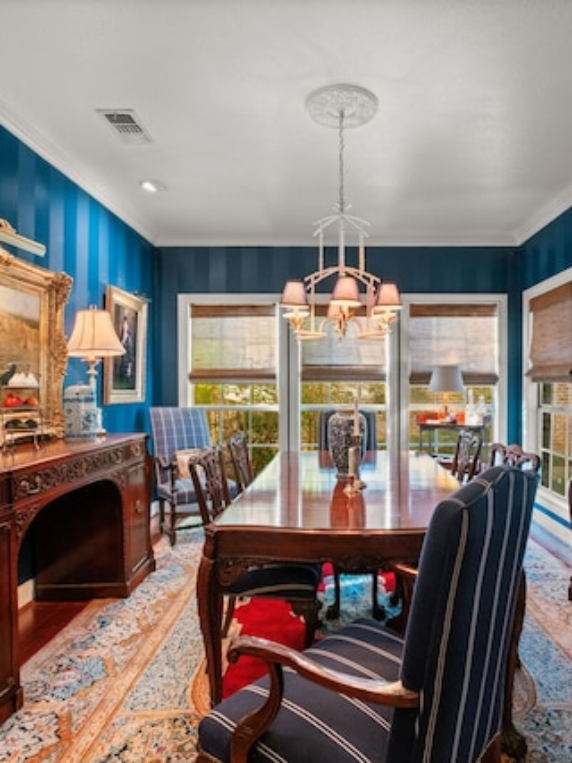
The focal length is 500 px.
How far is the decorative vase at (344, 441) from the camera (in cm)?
254.3
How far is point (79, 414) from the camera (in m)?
3.10
